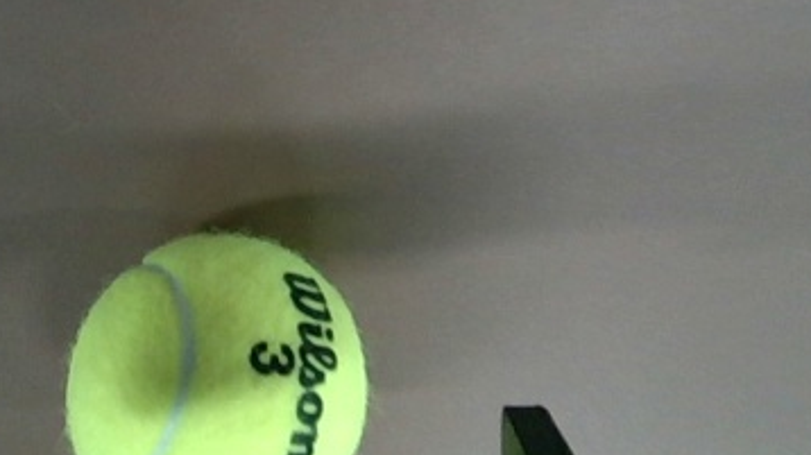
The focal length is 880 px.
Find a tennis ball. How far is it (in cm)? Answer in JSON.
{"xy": [218, 372], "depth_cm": 17.0}
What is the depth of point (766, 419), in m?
0.248
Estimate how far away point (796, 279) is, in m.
0.222
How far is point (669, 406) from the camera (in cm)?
24.6
